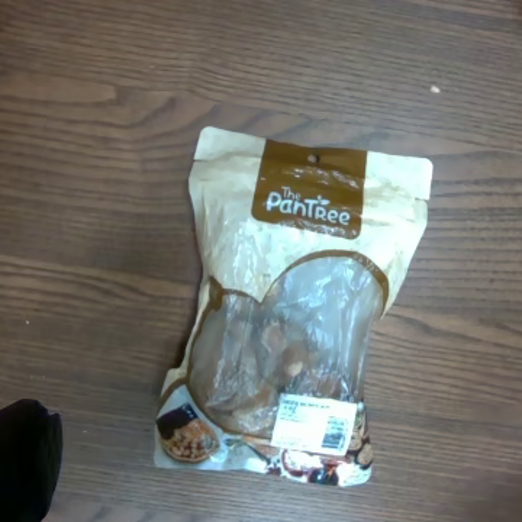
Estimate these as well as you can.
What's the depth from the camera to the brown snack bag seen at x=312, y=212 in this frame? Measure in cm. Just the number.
29.8

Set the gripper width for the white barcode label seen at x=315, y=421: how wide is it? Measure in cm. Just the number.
4.8

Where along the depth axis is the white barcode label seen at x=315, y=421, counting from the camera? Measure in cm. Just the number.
29.5

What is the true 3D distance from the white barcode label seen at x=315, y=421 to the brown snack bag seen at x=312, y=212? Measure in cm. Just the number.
13.1

